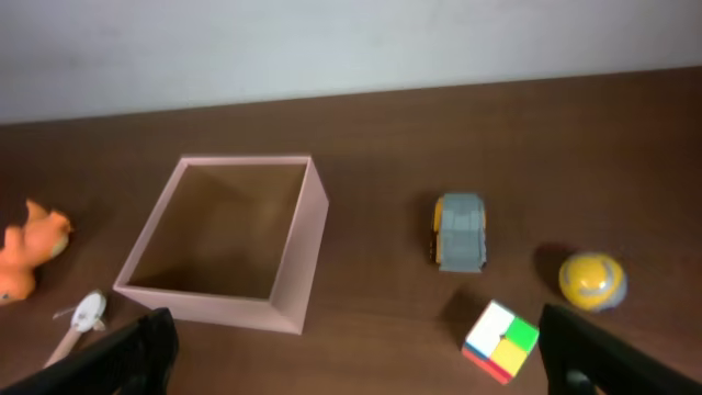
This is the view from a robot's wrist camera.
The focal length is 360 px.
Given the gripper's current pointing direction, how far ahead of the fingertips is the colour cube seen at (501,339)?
~176 mm
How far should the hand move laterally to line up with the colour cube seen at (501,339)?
143 mm to the right
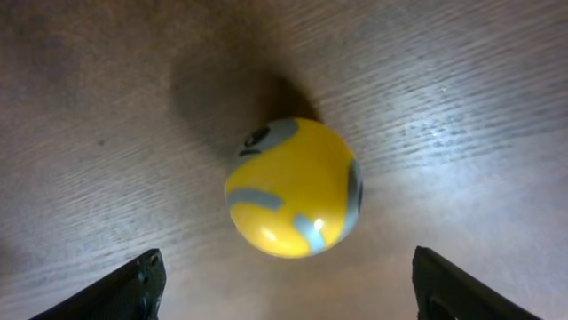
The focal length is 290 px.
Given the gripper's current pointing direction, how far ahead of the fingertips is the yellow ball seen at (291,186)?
~14 mm
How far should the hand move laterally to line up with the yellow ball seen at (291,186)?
4 mm to the right
